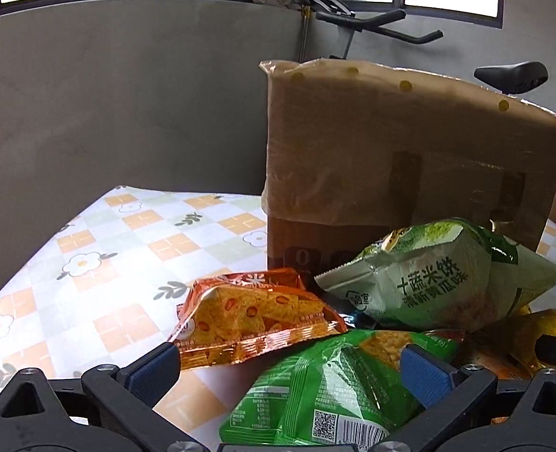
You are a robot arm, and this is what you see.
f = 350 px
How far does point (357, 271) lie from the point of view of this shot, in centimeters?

Somewhere near 26.5 centimeters.

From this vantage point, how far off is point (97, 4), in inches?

It's 31.1 inches away.

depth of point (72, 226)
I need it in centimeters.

About 48.4 centimeters from the camera.

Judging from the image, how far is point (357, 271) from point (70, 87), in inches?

Around 38.5 inches.

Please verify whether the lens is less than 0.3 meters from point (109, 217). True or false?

false

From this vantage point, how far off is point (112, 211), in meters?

About 0.525 meters from the camera.

